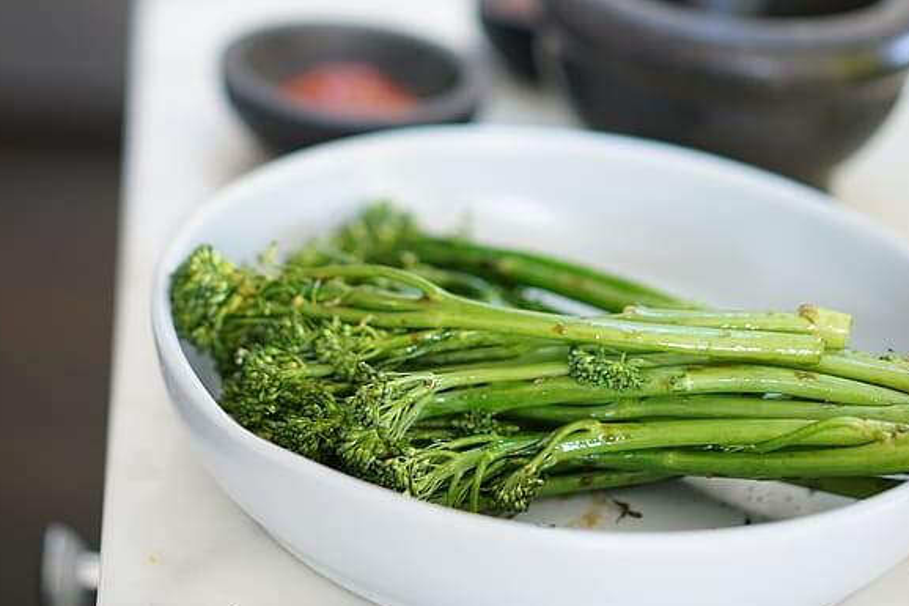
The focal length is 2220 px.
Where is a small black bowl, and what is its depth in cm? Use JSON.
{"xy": [340, 44], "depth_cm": 87.2}
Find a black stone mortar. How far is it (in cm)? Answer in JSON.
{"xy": [738, 21], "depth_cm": 79.3}
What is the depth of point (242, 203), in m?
0.718
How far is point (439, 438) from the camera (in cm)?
61.9
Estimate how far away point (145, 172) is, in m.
0.817
